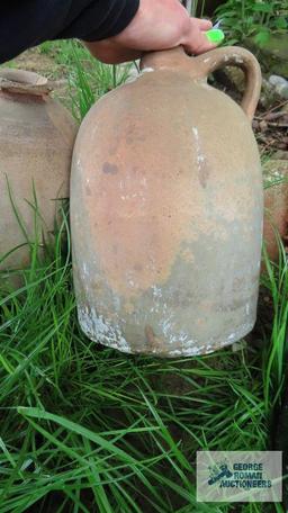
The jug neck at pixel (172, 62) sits 1.04 m from the camera.
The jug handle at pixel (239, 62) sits 1.07 m from the camera.
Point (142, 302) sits 1.00 m from the camera.
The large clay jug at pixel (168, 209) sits 0.97 m from the camera.
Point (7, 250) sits 1.17 m from the camera.
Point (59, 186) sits 1.18 m from the camera.
